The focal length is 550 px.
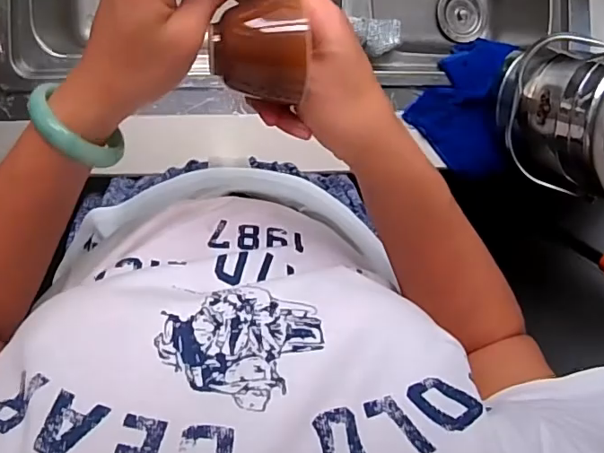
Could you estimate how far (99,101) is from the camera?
273 mm

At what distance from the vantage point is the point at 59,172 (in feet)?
1.00

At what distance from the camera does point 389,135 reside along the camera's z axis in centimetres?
31.8

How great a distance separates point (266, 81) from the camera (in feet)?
0.99

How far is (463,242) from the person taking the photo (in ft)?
1.17

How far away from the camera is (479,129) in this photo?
2.167 feet

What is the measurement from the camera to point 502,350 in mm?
376

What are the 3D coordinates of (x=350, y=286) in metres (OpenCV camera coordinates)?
(0.028, 0.034, 0.312)

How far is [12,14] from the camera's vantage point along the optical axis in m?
0.53

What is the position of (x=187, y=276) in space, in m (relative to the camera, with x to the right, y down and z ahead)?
(-0.065, 0.030, 0.313)

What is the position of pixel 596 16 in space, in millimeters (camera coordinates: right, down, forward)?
(435, -267, 663)

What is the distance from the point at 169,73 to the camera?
0.884 feet
